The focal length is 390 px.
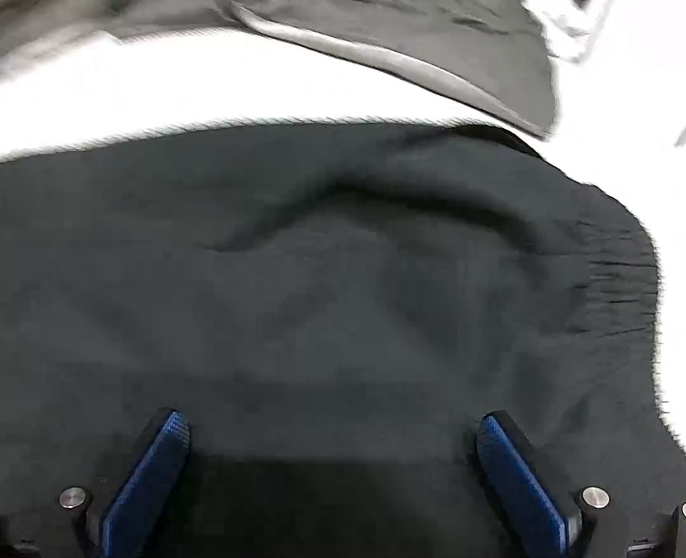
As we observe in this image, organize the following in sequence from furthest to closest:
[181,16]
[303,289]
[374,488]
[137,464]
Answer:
[181,16] > [303,289] > [374,488] > [137,464]

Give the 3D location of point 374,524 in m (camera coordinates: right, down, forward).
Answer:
(0.012, 0.084, 0.115)

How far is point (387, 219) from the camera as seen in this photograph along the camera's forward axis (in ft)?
0.629

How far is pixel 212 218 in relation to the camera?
19.0 cm

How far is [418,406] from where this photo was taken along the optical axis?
0.144 metres

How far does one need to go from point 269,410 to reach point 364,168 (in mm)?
126

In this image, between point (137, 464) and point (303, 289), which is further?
point (303, 289)

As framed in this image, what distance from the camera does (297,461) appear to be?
0.128m

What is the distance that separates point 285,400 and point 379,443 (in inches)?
1.55

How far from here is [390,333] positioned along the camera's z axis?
0.530 feet

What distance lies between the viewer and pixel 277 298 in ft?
0.554

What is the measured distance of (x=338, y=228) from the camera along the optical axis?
19.0 cm

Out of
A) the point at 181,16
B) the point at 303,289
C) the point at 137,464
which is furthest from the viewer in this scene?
the point at 181,16

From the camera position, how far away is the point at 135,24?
0.340 meters

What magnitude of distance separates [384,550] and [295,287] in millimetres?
114

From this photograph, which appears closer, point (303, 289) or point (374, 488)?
point (374, 488)

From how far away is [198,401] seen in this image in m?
0.139

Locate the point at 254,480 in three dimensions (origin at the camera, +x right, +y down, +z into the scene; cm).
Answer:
(-3.1, 7.1, 12.2)

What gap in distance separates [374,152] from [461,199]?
5.2cm

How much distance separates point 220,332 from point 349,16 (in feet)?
1.449

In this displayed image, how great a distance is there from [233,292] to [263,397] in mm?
51

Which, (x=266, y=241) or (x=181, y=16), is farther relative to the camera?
(x=181, y=16)

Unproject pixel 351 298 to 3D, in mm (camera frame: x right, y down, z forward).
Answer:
(4, 8, 170)
